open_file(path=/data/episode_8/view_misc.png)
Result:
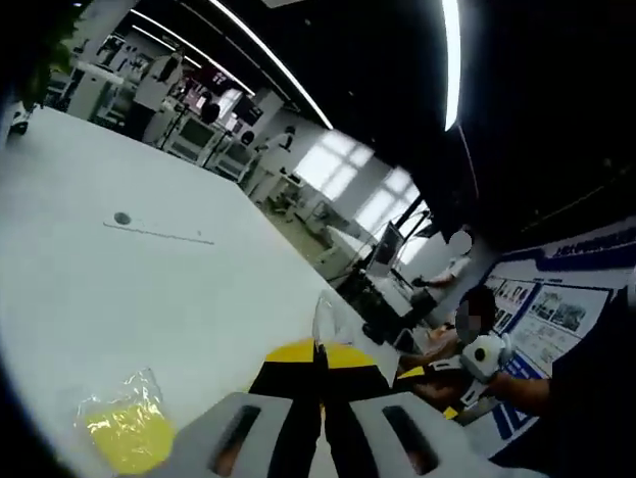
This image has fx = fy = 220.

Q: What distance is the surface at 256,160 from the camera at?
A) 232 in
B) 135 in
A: B
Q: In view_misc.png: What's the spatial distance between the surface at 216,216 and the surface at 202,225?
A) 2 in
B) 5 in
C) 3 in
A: B
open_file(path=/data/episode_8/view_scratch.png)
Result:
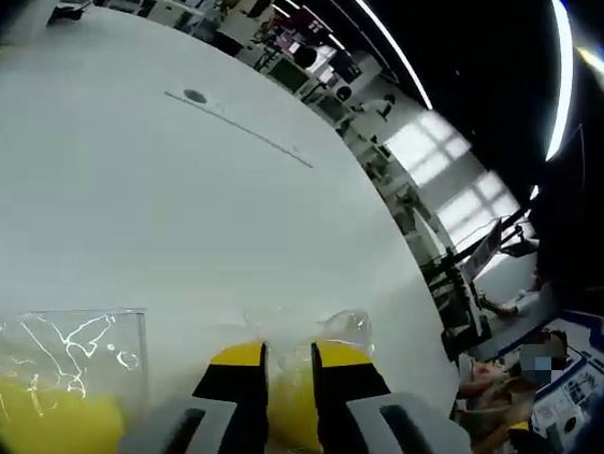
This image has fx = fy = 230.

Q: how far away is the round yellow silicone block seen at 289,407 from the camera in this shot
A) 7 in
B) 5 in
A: B
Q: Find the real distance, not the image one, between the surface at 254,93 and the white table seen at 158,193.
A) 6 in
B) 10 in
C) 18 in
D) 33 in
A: C
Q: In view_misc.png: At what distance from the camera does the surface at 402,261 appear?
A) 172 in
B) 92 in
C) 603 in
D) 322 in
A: A
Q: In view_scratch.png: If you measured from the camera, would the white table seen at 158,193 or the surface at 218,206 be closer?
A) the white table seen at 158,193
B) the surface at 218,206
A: A
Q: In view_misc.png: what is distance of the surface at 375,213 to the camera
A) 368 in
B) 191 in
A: B
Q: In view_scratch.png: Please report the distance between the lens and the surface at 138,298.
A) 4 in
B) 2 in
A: A
